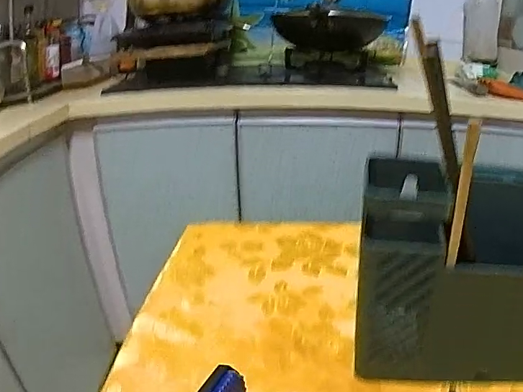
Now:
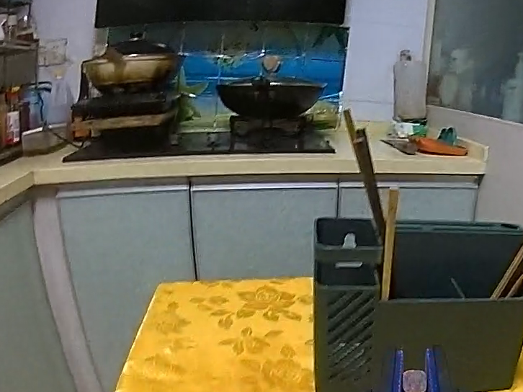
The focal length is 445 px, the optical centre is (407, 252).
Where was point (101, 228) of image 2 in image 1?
[140, 162]
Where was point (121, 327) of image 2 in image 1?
[158, 266]
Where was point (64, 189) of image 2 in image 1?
[102, 123]
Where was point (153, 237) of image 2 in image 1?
[195, 173]
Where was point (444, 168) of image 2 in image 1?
[516, 114]
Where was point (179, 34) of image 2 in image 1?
out of view
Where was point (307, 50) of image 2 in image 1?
out of view
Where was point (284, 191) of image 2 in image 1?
[339, 128]
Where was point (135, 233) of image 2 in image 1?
[176, 168]
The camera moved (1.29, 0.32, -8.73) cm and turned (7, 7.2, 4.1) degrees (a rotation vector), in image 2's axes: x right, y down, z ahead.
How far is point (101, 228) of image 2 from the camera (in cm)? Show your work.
Match in image 1: (140, 162)
Lens distortion: too large to triangulate
Estimated depth: about 89.9 cm
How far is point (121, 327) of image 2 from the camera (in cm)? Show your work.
Match in image 1: (158, 266)
Lens distortion: too large to triangulate
Estimated depth: about 100.6 cm
